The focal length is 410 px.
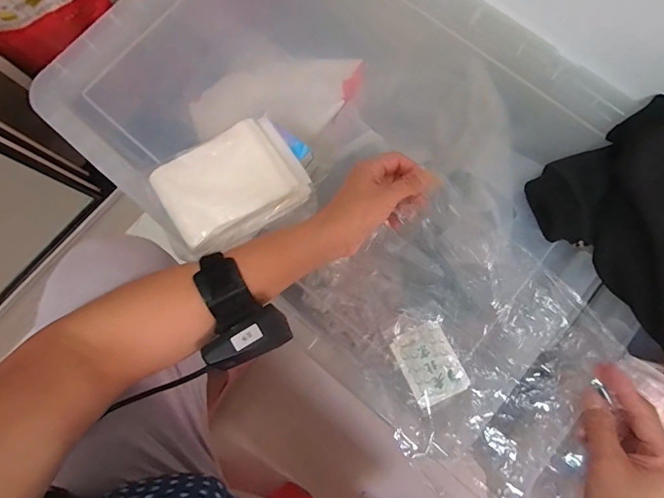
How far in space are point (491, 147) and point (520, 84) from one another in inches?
3.78

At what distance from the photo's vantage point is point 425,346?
1.423 ft

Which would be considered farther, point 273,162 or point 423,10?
point 423,10

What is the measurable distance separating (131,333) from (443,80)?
1.569 feet

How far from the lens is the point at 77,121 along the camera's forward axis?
0.533 metres

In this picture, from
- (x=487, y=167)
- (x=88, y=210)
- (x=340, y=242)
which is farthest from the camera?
(x=88, y=210)

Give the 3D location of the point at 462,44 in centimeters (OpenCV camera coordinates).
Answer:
(17.6, -27.4, 53.3)

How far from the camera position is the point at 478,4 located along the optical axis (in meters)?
0.515

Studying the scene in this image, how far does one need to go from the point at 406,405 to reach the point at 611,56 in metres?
0.589

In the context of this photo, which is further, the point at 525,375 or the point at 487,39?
the point at 487,39

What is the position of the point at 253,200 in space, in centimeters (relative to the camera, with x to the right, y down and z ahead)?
(-7.6, -4.8, 40.8)

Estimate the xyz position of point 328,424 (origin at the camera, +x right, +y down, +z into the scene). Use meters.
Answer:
(-0.004, 0.348, 0.809)

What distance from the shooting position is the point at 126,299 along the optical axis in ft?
1.089

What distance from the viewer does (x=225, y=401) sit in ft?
2.604

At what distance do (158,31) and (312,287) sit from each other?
41.8 centimetres

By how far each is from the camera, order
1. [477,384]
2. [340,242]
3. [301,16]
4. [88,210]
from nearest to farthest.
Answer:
1. [340,242]
2. [477,384]
3. [301,16]
4. [88,210]

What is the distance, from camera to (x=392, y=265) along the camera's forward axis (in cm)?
45.4

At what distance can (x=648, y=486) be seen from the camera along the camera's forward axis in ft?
0.947

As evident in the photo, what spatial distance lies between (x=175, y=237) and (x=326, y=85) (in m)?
0.297

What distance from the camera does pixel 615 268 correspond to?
0.405m

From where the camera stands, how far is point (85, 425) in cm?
30.9

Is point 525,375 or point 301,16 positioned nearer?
point 525,375
